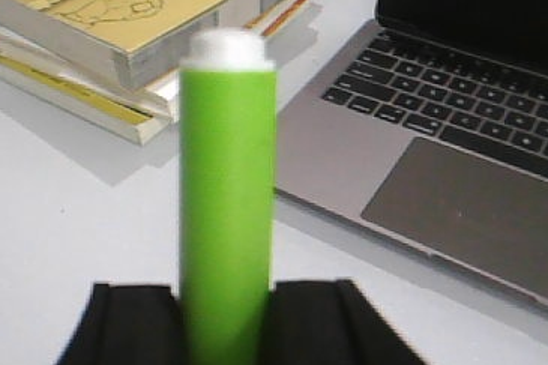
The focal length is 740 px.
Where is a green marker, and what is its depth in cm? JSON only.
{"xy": [227, 77], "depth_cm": 9.8}
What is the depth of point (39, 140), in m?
0.479
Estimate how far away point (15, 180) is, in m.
0.449
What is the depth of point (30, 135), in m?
0.482
